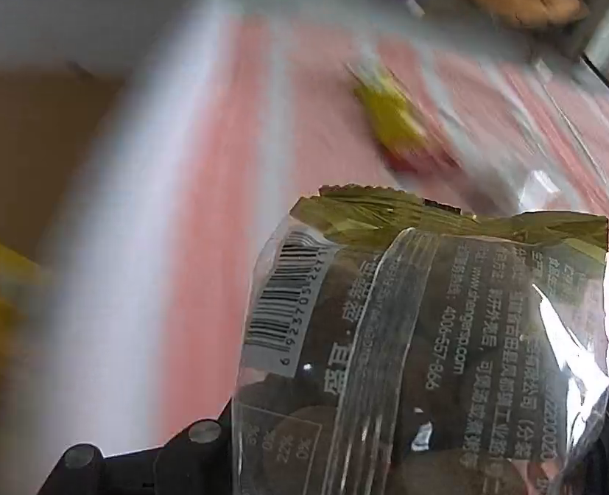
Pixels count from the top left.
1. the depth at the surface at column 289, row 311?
~3.5 in
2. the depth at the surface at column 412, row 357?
~3.0 in
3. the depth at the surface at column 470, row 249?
~3.6 in
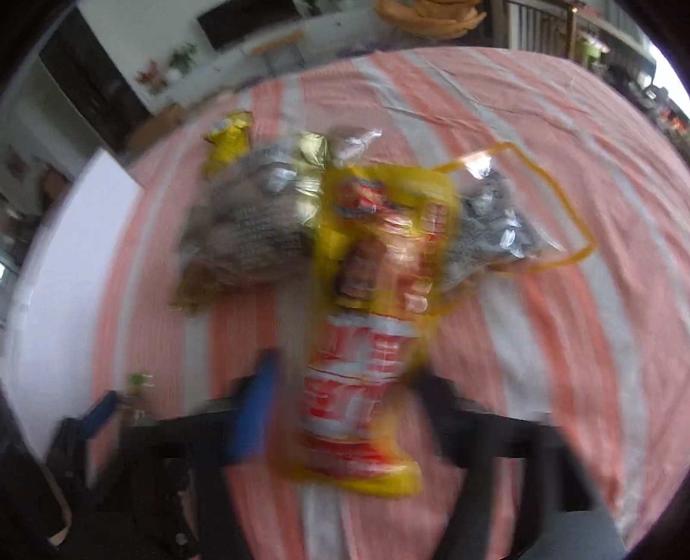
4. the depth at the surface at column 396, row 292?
~3.9 in
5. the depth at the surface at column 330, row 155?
~5.1 in
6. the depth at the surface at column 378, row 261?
~3.9 in
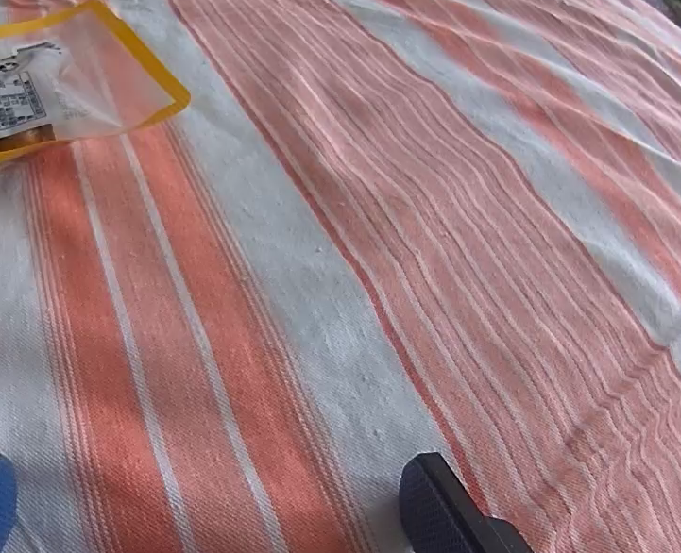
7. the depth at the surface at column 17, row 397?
~4.6 in
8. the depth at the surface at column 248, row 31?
~9.8 in
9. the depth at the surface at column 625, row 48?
~12.8 in
